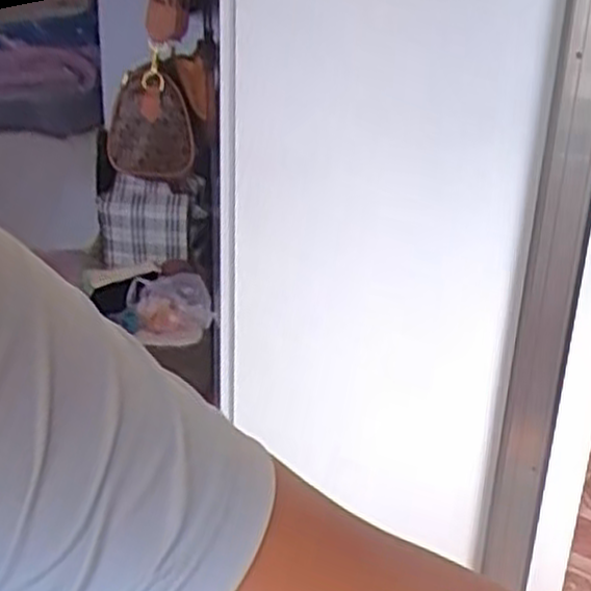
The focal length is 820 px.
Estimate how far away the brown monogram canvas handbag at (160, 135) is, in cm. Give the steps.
Edges: (145, 67), (145, 178)
Physical size ≈ 16.2 cm
Size in pixels = 178 - 67 = 111 px
Depth = focal length · physical size / size in pixels = 820 · 16.2 / 111 = 119.7 cm
